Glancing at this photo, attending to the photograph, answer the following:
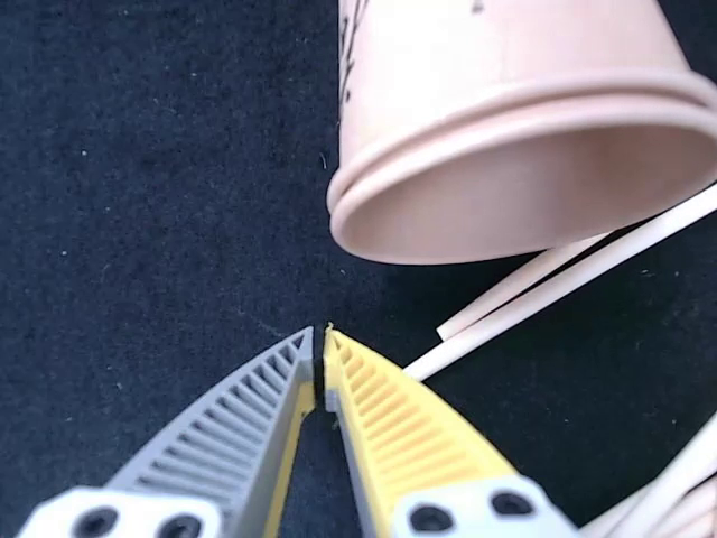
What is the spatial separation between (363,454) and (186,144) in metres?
0.10

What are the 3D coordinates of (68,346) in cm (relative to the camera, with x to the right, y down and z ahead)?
(-7.6, 2.3, 14.0)

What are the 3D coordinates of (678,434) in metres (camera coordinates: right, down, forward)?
(0.090, 0.047, 0.139)

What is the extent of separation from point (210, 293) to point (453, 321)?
2.67 inches

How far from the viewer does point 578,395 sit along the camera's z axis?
14.0cm

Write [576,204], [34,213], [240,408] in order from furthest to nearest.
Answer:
[34,213] > [576,204] > [240,408]

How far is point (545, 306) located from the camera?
141 millimetres

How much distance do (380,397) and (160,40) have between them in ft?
0.39

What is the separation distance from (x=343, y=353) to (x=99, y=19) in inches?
4.78

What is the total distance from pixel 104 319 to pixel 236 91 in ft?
0.24

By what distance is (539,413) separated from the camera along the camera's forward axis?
0.14 meters

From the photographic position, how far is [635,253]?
0.14 m

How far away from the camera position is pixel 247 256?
0.14 metres

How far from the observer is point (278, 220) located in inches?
5.67

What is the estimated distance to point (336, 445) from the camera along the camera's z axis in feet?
0.45

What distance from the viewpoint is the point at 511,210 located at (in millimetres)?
127

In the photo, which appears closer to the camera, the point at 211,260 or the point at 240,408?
the point at 240,408

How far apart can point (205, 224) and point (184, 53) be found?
0.05m

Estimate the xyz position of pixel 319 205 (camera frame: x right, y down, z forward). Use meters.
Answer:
(-0.008, -0.016, 0.144)

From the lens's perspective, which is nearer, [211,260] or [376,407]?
[376,407]

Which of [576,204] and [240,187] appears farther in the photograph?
[240,187]

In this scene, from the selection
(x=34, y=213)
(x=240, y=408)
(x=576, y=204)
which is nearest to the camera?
(x=240, y=408)

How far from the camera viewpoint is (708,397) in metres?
0.14
